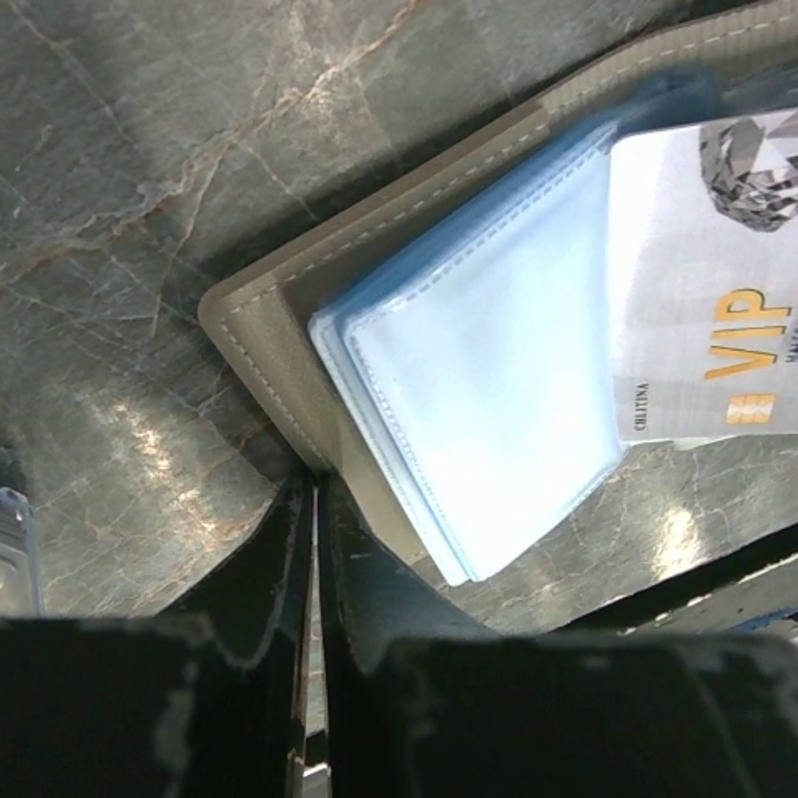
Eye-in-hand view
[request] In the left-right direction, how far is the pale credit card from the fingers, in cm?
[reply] right: 7.4
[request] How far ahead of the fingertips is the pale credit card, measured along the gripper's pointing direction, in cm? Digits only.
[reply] 1.2
